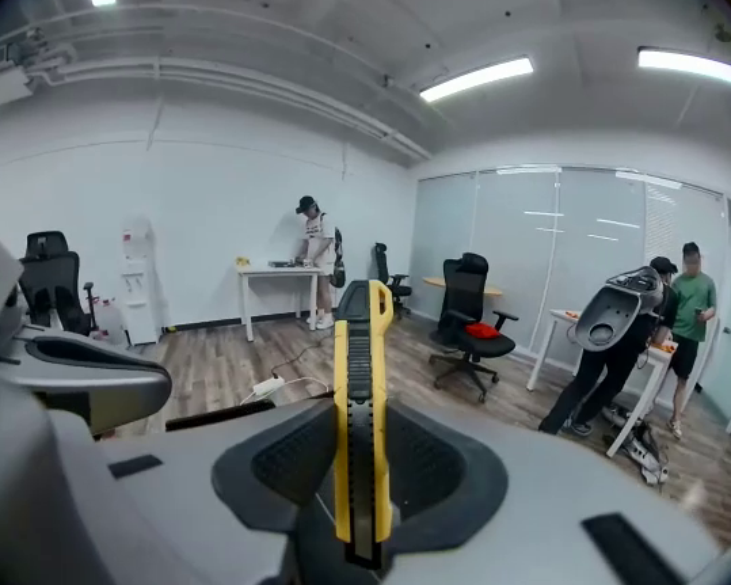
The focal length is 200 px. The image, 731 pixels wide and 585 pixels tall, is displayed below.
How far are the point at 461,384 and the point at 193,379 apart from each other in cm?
215.7

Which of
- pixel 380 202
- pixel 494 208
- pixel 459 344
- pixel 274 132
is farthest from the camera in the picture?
pixel 380 202

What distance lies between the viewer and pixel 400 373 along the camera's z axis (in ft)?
5.463

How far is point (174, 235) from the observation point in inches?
65.38

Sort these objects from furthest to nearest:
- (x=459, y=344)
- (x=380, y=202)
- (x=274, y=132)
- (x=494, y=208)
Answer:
1. (x=380, y=202)
2. (x=494, y=208)
3. (x=274, y=132)
4. (x=459, y=344)

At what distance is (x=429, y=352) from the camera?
2.122 meters

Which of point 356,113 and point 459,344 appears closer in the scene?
point 459,344

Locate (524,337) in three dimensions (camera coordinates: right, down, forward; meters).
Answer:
(2.036, 0.557, 2.237)

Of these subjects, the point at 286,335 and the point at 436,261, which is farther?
the point at 436,261

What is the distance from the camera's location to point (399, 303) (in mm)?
3563

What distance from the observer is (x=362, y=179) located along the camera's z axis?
2932 mm

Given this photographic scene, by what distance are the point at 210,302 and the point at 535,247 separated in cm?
389.5

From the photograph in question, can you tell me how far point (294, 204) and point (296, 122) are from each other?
1101mm

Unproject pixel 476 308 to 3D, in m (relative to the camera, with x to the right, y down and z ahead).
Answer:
(0.971, 0.137, 1.675)

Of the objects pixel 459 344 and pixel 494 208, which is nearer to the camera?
pixel 459 344

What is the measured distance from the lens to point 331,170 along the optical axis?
2.608 metres

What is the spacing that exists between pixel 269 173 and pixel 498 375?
3.320 metres

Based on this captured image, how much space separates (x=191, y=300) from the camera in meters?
1.906

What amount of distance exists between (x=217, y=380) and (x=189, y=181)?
2.018 metres

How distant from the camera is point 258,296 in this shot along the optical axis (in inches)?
94.80

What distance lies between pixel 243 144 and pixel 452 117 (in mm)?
3108

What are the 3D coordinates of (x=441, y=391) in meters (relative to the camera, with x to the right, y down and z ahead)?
(0.594, 0.766, 1.454)

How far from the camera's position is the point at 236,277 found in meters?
2.172
